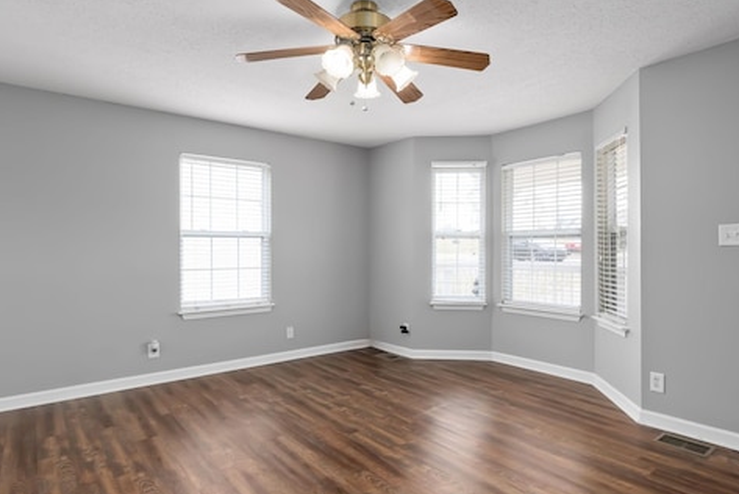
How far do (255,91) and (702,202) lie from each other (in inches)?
134

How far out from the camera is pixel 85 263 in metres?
4.11

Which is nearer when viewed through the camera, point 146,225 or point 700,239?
point 700,239

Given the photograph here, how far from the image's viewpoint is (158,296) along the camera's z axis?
446cm

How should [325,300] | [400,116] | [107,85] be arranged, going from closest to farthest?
[107,85]
[400,116]
[325,300]

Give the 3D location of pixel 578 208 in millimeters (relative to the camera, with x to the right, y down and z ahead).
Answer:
(2013, -367, 4262)

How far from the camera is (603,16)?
248 cm

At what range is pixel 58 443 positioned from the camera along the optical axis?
10.2ft

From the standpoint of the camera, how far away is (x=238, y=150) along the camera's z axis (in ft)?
16.2

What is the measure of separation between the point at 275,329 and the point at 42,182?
2.50 meters

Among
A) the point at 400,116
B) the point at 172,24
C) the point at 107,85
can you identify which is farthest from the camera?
the point at 400,116

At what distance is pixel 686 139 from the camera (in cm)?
293

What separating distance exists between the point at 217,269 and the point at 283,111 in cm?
175

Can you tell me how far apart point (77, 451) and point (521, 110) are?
427 cm

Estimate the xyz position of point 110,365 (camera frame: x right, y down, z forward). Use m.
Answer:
(-2.27, 1.04, 4.20)

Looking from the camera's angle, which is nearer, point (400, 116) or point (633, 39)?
point (633, 39)

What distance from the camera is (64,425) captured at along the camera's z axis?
11.1 feet

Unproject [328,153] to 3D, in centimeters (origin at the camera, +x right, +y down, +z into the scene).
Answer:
(-48, -112, 560)

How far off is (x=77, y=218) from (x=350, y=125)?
103 inches

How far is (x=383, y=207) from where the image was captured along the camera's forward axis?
18.6ft

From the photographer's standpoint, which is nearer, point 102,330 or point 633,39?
point 633,39

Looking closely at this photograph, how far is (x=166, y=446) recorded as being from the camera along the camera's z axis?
2.99 m

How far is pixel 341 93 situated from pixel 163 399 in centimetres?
295
